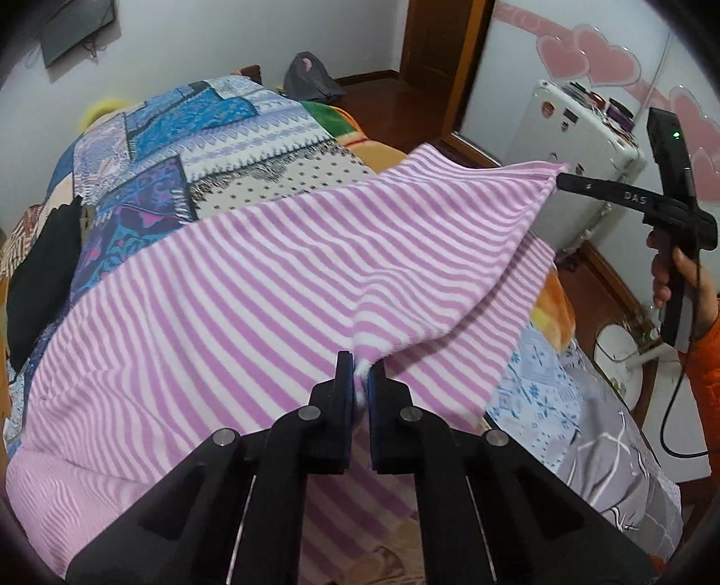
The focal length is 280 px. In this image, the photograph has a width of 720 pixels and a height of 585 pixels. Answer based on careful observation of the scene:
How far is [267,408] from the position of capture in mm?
128

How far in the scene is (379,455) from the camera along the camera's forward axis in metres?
0.064

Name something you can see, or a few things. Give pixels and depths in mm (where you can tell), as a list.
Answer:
- patchwork cover [216,135]: 329 mm
- pink-and-white striped pants [279,279]: 181 mm
- dark folded garment [41,270]

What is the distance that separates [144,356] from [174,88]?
30.03 inches

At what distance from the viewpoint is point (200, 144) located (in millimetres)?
314

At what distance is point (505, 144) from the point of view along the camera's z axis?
3.283 feet

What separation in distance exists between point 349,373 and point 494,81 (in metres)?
1.303

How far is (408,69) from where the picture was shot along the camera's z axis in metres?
1.601

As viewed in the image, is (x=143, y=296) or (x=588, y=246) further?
(x=588, y=246)

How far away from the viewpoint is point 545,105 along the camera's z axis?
51.8 cm

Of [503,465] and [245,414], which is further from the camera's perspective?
[245,414]

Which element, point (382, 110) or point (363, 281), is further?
point (382, 110)

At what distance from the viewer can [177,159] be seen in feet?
0.957

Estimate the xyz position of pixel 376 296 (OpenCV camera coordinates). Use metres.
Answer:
(0.010, 0.003, 0.170)

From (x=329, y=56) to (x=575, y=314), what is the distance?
204.1cm

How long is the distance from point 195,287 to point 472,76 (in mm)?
1324

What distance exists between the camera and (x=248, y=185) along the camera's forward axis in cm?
30.5

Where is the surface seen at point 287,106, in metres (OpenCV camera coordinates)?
(-0.127, -0.318, 0.388)
